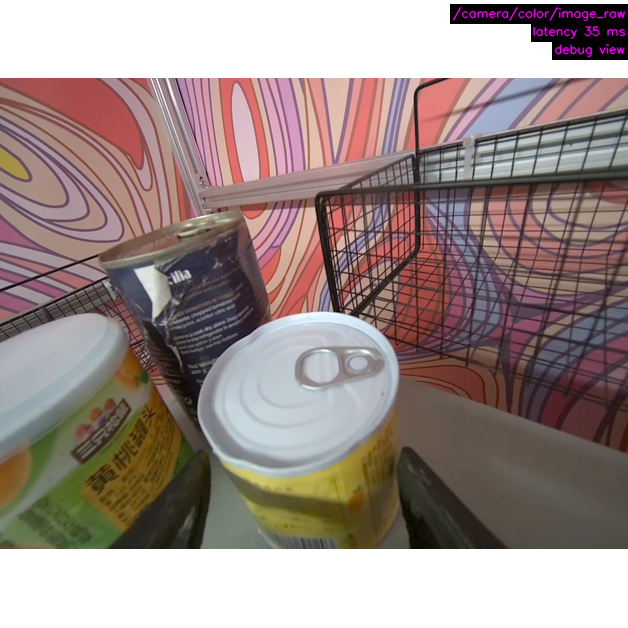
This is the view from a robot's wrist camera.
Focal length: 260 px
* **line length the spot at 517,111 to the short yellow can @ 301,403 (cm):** 29.4
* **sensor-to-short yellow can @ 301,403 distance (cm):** 9.1
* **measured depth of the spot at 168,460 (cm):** 11.6
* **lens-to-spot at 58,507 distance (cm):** 8.1
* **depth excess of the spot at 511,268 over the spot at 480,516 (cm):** 17.6
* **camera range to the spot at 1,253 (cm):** 34.4
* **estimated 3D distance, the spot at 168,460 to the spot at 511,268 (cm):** 33.3
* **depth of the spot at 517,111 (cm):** 23.2
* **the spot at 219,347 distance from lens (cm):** 13.1
